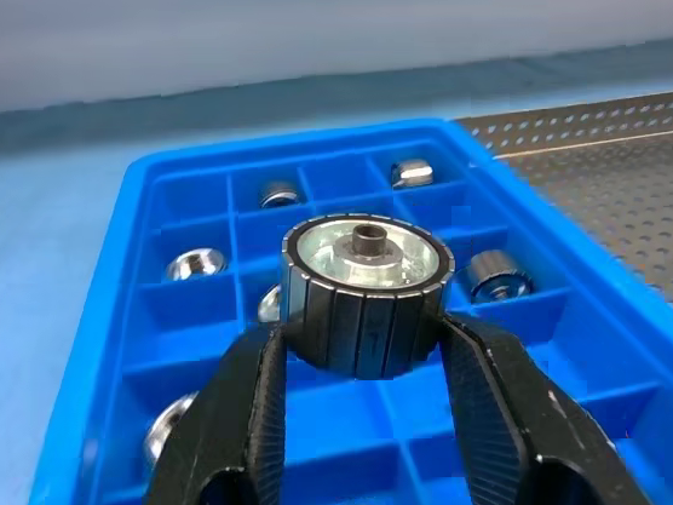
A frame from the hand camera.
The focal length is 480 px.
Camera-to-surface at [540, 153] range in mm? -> 442
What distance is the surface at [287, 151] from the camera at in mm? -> 336
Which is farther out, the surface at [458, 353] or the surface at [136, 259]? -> surface at [136, 259]
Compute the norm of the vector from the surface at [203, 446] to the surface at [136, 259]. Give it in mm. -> 198
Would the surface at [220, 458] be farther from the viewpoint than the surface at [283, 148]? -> No.
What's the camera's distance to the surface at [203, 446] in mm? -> 61
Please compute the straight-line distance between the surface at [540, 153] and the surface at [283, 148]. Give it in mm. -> 248
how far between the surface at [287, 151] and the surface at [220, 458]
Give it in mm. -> 294
